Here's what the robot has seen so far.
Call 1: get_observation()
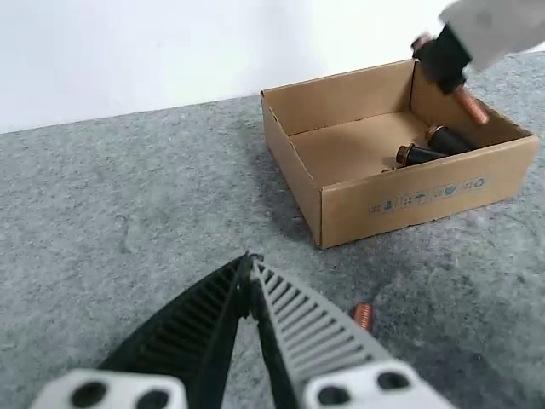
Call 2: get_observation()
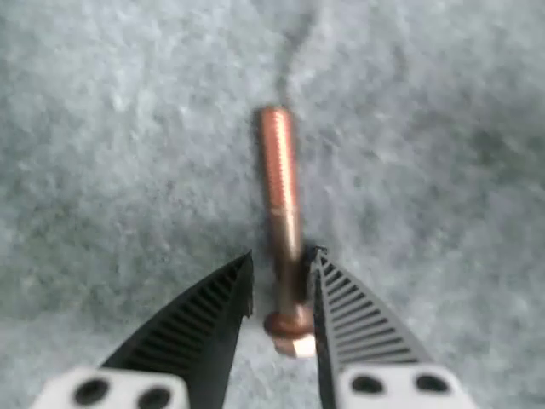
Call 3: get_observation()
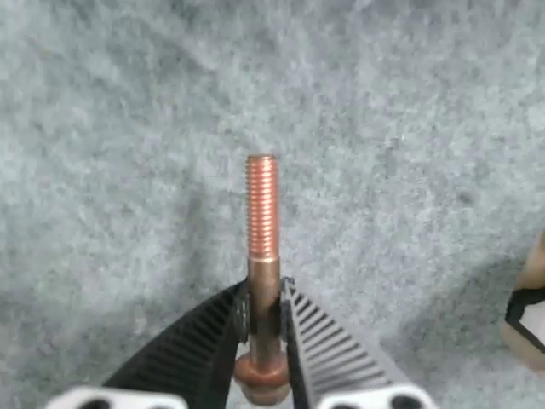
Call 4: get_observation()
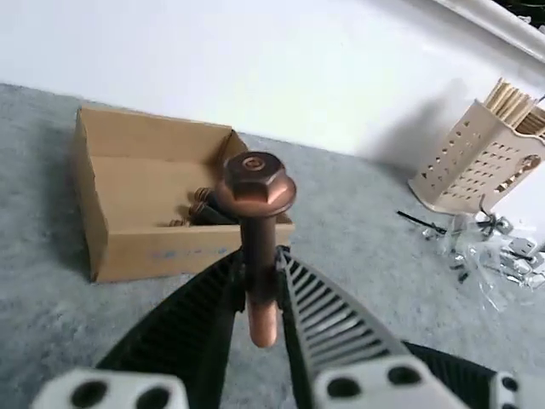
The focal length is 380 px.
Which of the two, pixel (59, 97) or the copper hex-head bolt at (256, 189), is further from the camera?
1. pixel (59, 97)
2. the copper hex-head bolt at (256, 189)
1.
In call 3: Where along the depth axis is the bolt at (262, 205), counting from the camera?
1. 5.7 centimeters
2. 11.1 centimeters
2.
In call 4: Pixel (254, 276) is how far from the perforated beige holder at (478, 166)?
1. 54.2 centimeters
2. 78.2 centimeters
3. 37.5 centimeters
1.
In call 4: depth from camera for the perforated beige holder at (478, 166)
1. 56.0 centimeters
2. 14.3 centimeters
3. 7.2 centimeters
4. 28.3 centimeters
1.
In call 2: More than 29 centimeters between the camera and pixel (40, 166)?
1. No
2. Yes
1.
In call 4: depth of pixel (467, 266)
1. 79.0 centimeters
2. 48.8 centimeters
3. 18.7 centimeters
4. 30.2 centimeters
2.
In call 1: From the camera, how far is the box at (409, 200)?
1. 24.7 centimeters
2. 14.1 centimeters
1.
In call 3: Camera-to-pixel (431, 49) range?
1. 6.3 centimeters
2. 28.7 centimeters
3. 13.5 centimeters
3.
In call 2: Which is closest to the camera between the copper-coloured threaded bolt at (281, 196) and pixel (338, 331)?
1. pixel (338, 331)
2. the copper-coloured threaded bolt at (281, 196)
1.
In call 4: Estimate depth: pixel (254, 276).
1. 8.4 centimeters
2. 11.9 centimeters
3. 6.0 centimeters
2.
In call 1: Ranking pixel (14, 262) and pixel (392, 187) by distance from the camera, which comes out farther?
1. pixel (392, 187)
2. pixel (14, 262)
2.
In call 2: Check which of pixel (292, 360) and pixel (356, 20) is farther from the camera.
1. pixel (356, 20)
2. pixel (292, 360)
2.
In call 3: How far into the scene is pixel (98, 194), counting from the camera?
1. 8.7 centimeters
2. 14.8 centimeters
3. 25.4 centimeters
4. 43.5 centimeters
2.
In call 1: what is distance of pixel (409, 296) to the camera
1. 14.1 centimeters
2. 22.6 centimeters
2.
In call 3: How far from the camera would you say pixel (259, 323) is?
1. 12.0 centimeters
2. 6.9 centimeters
1.
